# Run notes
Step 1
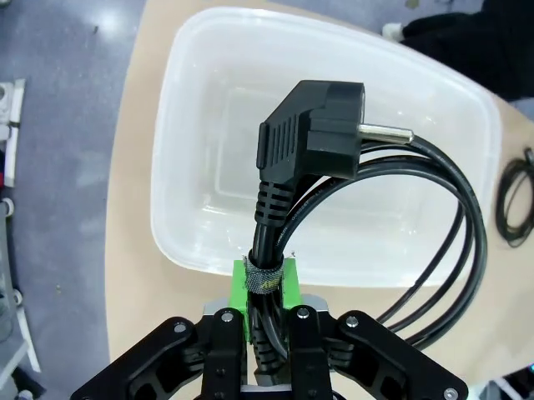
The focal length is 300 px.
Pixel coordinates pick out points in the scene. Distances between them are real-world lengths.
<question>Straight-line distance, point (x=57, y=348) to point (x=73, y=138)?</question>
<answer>117 centimeters</answer>
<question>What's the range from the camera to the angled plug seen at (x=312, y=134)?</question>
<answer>11 centimeters</answer>
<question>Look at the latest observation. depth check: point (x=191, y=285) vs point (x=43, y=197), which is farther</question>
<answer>point (x=43, y=197)</answer>
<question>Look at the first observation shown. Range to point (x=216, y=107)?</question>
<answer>31 centimeters</answer>
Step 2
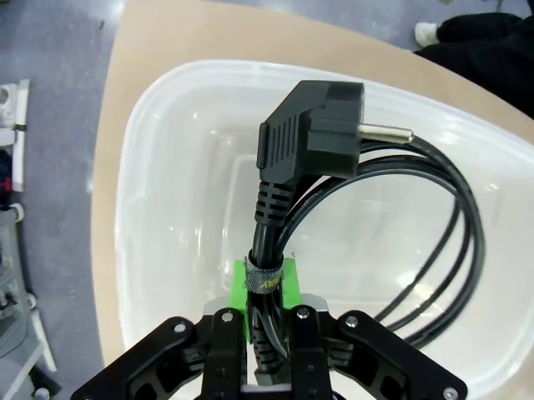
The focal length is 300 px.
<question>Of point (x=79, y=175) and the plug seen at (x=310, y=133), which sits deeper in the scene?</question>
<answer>point (x=79, y=175)</answer>
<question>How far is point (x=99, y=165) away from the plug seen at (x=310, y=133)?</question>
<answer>20 centimeters</answer>
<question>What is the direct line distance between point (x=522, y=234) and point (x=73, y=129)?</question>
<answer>139 centimeters</answer>
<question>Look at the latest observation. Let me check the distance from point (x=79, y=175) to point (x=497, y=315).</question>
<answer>137 centimeters</answer>
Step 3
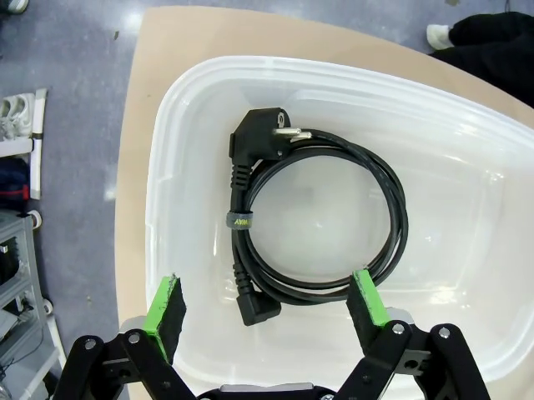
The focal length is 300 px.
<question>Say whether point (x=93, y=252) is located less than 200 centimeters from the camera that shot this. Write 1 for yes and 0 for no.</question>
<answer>1</answer>
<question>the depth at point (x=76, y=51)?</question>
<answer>102 centimeters</answer>
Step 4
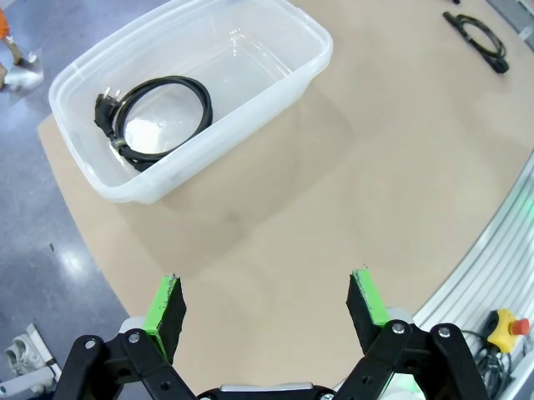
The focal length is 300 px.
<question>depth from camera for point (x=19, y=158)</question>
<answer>130 centimeters</answer>
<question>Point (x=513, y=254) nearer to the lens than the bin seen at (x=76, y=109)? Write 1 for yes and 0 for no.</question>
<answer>0</answer>
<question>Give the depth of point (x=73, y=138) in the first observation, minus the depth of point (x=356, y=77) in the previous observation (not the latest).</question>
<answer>96 centimeters</answer>
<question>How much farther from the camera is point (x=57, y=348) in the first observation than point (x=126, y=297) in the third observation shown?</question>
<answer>100 centimeters</answer>
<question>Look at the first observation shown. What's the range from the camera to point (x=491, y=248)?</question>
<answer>42 centimeters</answer>
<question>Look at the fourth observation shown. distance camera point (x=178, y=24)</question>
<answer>37 centimeters</answer>
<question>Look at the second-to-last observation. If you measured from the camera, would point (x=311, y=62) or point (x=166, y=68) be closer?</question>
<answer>point (x=311, y=62)</answer>
